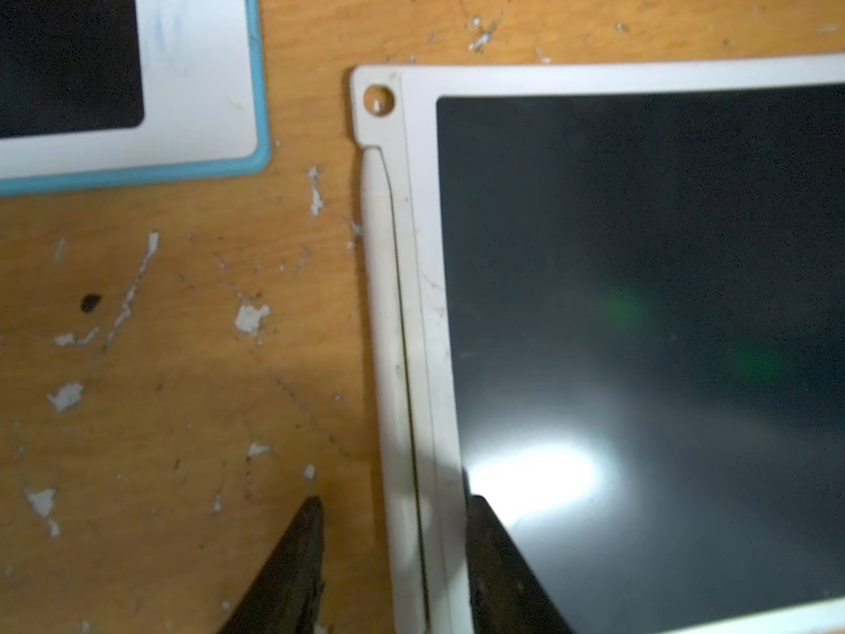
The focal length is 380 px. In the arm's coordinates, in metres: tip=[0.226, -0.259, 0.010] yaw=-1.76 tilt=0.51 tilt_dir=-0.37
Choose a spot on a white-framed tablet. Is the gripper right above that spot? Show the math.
White-framed tablet: at (521, 491)
Going straight down, the gripper lands at: (386, 510)
Error right in the image ≈ 0.035 m
Error up in the image ≈ 0.004 m
Image right, in the arm's axes = (cos(yaw), sin(yaw)) = (cos(-1.76), sin(-1.76)) = (-0.188, -0.982)
Image up, in the arm's axes = (-sin(yaw), cos(yaw)) = (0.982, -0.188)
Move = error right * image right + error up * image up = 0.035 * (-0.188, -0.982) + 0.004 * (0.982, -0.188) = (-0.003, -0.035) m
Goal = tip + move = (0.226, -0.259) + (-0.003, -0.035) = (0.223, -0.294) m
Distance to move = sqrt((-0.003)^2 + (-0.035)^2) = 0.035 m
Lined up (within 0.02 m)? 0.035 >= 0.02, so no
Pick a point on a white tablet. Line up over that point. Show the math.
White tablet: at (21, 74)
Going straight down, the gripper lands at: (386, 510)
Error right in the image ≈ -0.089 m
Error up in the image ≈ 0.103 m
Image right, in the arm's axes = (cos(yaw), sin(yaw)) = (cos(-1.76), sin(-1.76)) = (-0.188, -0.982)
Image up, in the arm's axes = (-sin(yaw), cos(yaw)) = (0.982, -0.188)
Move = error right * image right + error up * image up = -0.089 * (-0.188, -0.982) + 0.103 * (0.982, -0.188) = (0.118, 0.068) m
Goal = tip + move = (0.226, -0.259) + (0.118, 0.068) = (0.344, -0.191) m
Distance to move = sqrt(0.118^2 + 0.068^2) = 0.136 m
Already lined up (within 0.02 m)? 0.136 >= 0.02, so no
